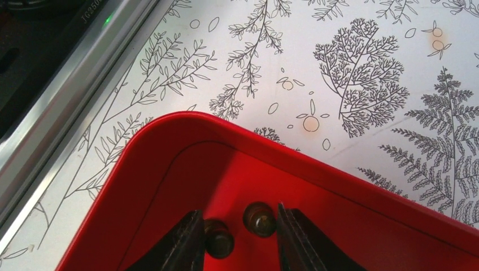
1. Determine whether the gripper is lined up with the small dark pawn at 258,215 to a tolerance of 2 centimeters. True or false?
True.
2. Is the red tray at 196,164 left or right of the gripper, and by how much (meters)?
Left: 0.026 meters.
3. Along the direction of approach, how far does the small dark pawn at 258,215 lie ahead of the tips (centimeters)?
1.1 centimeters.
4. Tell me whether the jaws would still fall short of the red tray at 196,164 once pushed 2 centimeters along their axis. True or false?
True.
